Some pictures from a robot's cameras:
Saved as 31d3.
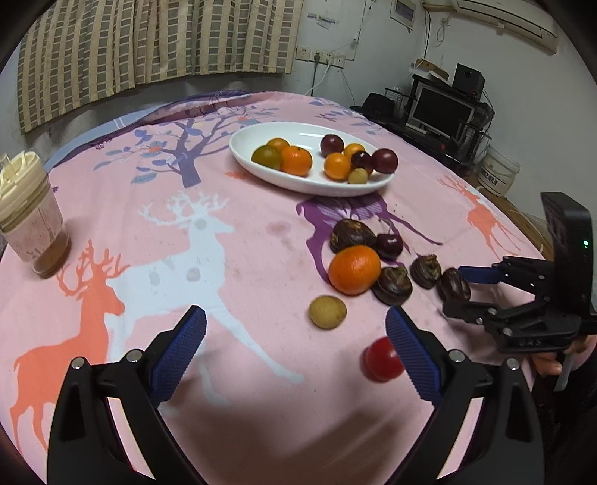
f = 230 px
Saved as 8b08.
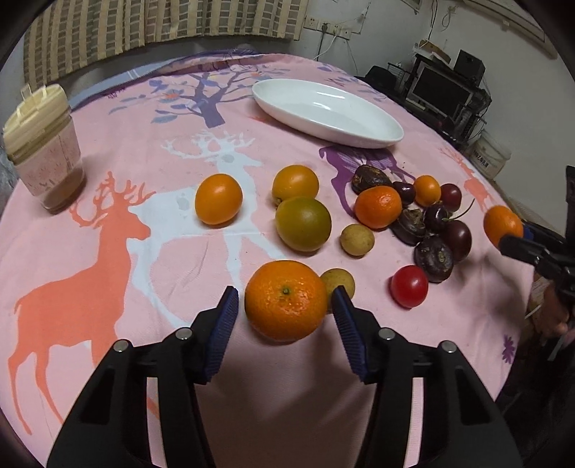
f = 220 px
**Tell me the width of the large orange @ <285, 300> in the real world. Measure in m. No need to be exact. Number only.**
0.04

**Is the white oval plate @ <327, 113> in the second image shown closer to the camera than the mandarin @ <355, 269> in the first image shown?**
No.

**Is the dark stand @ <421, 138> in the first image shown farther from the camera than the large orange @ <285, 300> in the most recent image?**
Yes.

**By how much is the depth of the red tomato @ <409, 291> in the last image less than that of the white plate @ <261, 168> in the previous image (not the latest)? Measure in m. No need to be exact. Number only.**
0.11

